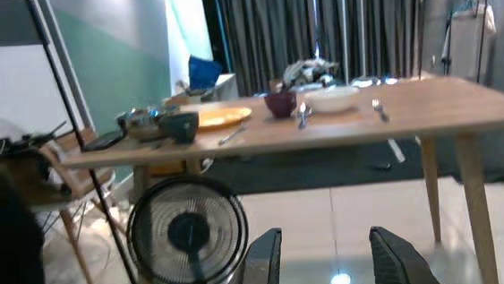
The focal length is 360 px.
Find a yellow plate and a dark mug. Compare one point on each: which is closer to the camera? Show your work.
Yellow plate: at (217, 117), depth ≈ 99.1 cm
Dark mug: at (183, 124), depth ≈ 83.6 cm
Compare the depths: 83.6 < 99.1
Answer: dark mug
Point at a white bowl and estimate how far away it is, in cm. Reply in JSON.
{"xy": [333, 98], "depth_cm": 90.1}
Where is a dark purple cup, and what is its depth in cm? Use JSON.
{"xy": [280, 103], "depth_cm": 92.5}
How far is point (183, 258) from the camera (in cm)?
96.6
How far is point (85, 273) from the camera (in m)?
1.541
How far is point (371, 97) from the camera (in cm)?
104.9
